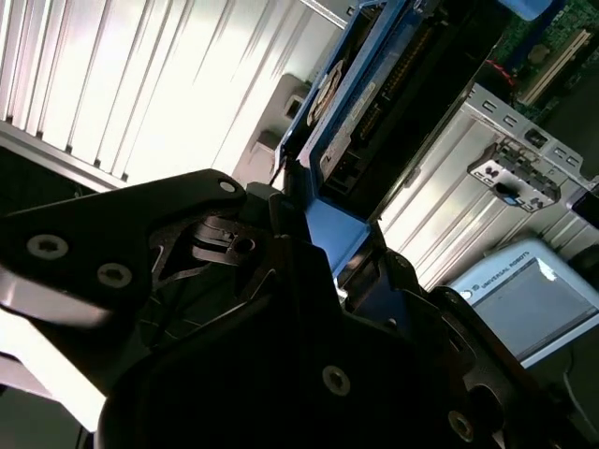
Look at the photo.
Could you estimate how far the point at (295,199) is from the camera? [mm]
128 millimeters

Seen from the camera, which is farther off, the point at (457,287) or the point at (167,68)?
The point at (457,287)

Estimate, in the real 3D scene, the distance from the point at (156,161) to the point at (241,87). [mm]
156 millimeters

I'd like to know the distance between the point at (167,68) and the point at (295,199). [mm]
394 millimeters

Which is nearest the camera out of the point at (376,288) and the point at (159,92)?
The point at (376,288)

Camera-to-point at (156,161) range? [mm]
501 millimeters

How far is the point at (241,87) from where the picture was taken? [mm]
450 millimeters

